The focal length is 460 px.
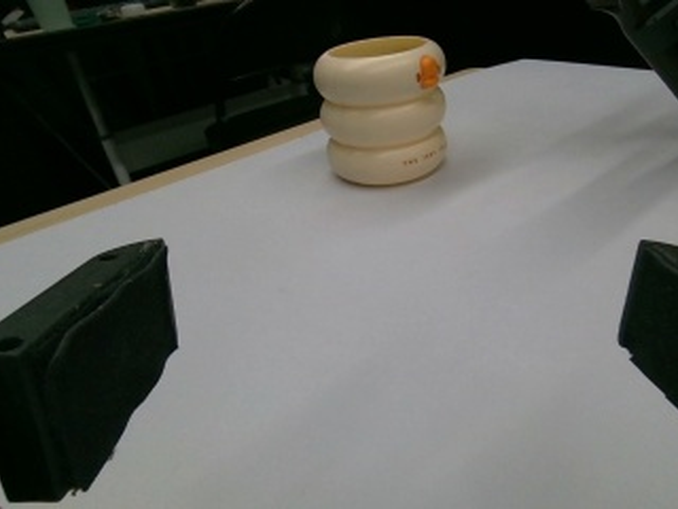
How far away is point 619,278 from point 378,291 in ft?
0.44

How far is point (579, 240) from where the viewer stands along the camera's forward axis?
0.28 metres

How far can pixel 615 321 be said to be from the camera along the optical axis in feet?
0.71

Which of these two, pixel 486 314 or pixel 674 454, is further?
pixel 486 314

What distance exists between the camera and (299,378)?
0.22m

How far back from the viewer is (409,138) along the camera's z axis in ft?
1.15

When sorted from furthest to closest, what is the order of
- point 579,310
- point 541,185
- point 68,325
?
point 541,185
point 579,310
point 68,325

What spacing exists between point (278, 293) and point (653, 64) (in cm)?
30.9

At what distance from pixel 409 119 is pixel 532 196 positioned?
107 millimetres

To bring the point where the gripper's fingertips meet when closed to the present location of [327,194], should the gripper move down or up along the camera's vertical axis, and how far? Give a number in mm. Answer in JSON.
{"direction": "up", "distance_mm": 52}

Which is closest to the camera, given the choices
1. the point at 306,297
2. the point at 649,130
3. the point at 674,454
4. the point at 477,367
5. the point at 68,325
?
the point at 68,325

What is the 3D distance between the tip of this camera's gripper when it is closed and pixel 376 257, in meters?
0.18

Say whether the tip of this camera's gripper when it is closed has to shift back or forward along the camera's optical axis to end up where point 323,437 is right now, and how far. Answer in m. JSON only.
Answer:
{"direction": "forward", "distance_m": 0.079}

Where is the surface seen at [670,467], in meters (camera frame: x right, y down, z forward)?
(0.119, 0.076, 0.157)

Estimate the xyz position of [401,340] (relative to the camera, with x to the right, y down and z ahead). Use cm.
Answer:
(3.2, 4.3, 23.1)

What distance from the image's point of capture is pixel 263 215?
0.37 metres

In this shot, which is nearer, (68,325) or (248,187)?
(68,325)

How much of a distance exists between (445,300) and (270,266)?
118 mm

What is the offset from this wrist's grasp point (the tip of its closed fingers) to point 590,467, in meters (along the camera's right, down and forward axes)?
(0.076, 0.076, 0.051)

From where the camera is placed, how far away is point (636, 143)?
1.262 ft

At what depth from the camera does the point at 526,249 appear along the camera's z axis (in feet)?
0.92

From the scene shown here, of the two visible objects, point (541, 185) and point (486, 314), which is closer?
point (486, 314)

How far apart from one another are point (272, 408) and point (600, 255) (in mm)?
205

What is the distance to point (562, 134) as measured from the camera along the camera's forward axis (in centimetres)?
42.0

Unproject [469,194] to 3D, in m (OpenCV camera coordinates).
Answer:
(0.100, -0.046, 0.348)

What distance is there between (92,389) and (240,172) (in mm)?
394

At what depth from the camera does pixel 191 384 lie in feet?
0.74
